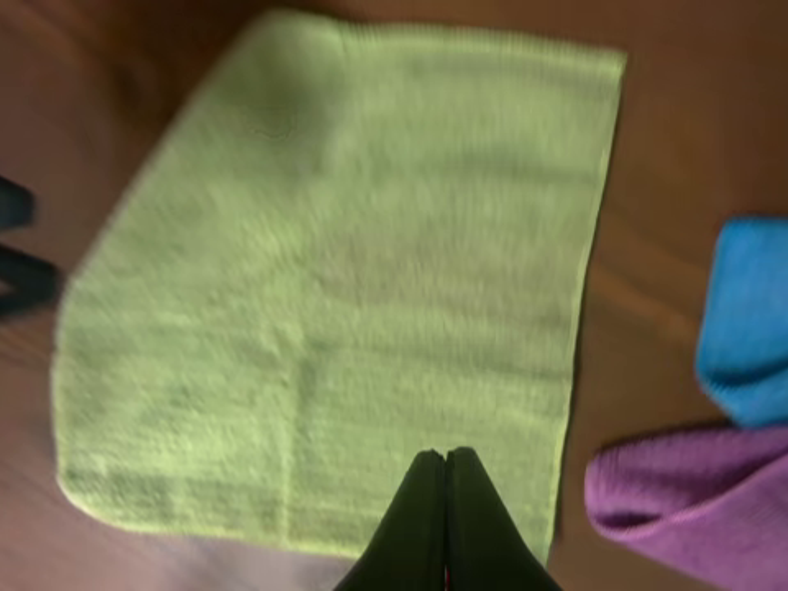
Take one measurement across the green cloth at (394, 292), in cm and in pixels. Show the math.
Physical size ~ 28.0 cm
Endpoints: (96, 246), (577, 321)
Size in the image = sqrt((577 - 96)**2 + (321 - 246)**2) = 487 px
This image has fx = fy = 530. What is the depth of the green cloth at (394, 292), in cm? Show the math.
Depth = focal length * physical size / size in the image = 530 * 28.0 / 487 = 30.5 cm
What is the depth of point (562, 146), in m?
0.273
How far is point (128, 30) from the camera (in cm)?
29.0
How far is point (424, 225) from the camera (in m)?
0.287
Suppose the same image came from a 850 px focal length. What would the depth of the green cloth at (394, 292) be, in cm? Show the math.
Depth = focal length * physical size / size in the image = 850 * 28.0 / 487 = 48.9 cm
